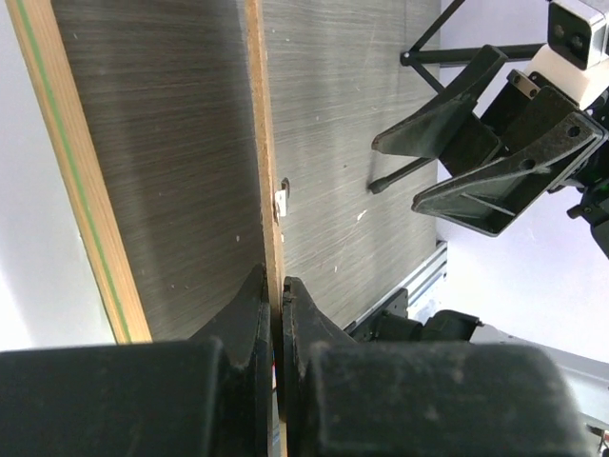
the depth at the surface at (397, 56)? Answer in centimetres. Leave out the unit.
59.8
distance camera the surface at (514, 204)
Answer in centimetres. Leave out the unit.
31.1
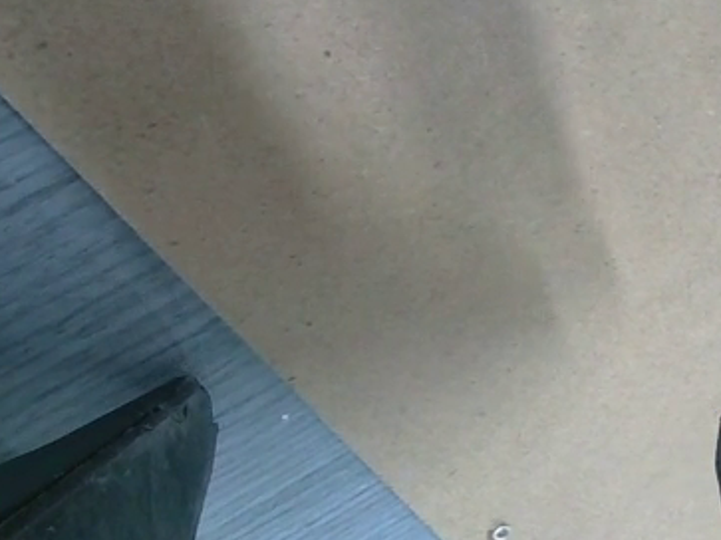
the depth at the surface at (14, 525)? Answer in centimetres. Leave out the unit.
9.1
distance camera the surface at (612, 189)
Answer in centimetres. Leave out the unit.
16.1
